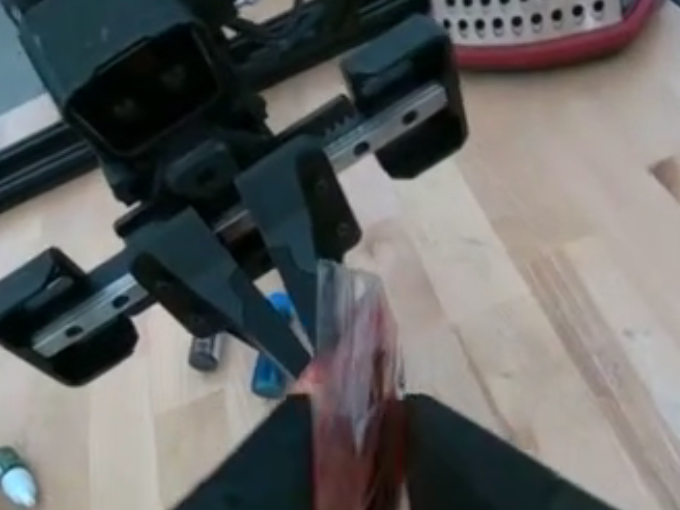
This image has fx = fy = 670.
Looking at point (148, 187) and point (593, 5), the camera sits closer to point (148, 187).
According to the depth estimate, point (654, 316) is 0.348 metres from the camera.
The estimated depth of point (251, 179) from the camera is 0.211 metres.
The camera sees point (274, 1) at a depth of 0.657 metres.
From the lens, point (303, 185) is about 0.212 metres away.
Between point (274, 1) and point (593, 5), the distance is 0.313 metres.
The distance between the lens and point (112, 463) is 0.390 metres.
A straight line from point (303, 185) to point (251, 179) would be 0.016 metres long.
